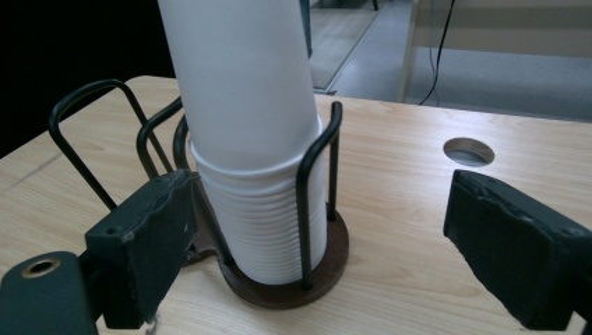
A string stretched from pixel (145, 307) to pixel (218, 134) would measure 0.09 metres.
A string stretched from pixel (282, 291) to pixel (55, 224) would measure 0.25 metres.
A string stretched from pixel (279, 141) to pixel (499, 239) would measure 0.10 metres.
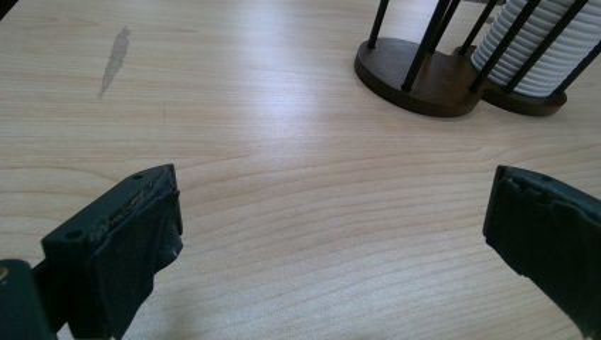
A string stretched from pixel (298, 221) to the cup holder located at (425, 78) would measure 0.17 metres.
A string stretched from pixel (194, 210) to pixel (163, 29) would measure 0.18 metres.
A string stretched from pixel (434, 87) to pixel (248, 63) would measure 0.14 metres.
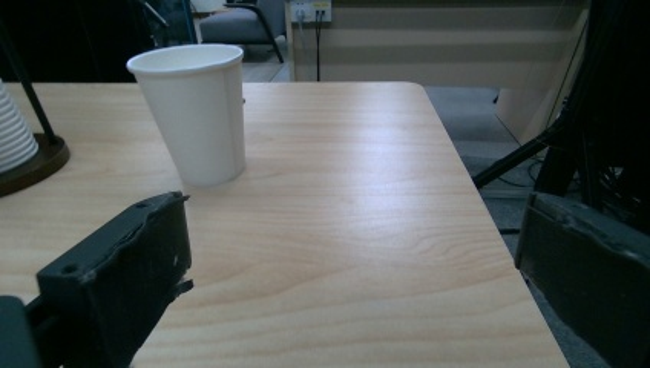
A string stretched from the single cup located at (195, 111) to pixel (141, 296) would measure 0.18 metres.
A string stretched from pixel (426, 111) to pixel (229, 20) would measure 3.08 metres.
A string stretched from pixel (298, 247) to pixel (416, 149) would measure 0.16 metres.
